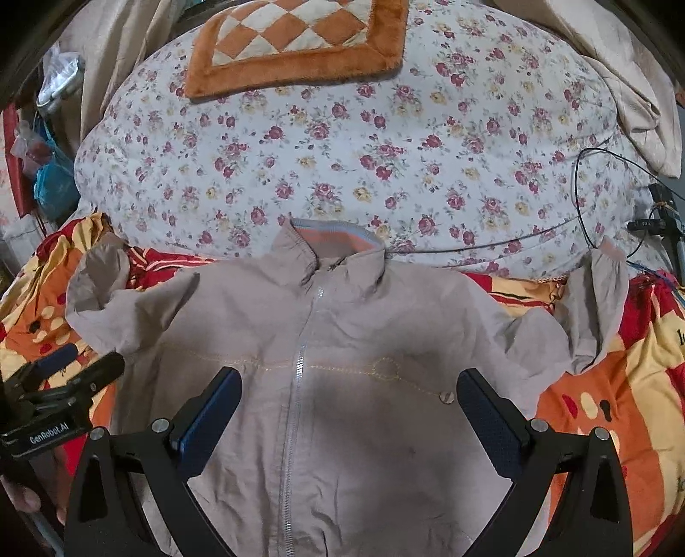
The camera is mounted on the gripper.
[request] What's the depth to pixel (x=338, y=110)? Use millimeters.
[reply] About 345 mm
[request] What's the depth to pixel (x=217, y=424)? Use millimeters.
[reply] About 81 mm
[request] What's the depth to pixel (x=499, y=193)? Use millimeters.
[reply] About 339 mm
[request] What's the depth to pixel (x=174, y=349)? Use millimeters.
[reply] About 250 mm
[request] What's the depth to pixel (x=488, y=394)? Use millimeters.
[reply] About 84 mm
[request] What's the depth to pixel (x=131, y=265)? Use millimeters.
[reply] About 401 mm
